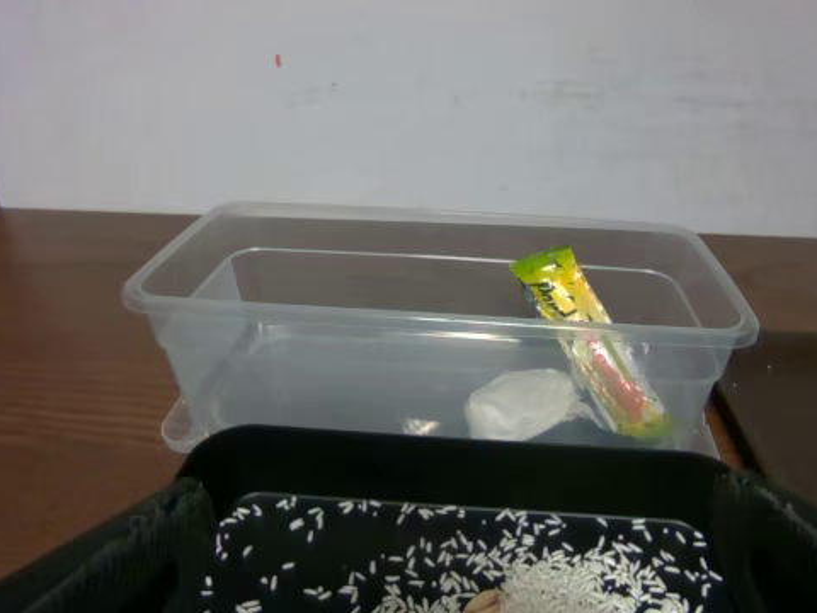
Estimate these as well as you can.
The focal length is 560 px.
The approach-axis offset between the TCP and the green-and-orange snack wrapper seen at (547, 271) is 24.6 cm.
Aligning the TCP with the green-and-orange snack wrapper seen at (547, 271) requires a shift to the right.
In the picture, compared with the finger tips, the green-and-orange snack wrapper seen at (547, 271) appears higher.
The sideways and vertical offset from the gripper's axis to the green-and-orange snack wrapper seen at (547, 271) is 5.5 cm right and 5.8 cm down.
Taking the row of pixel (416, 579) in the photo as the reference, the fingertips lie above it.
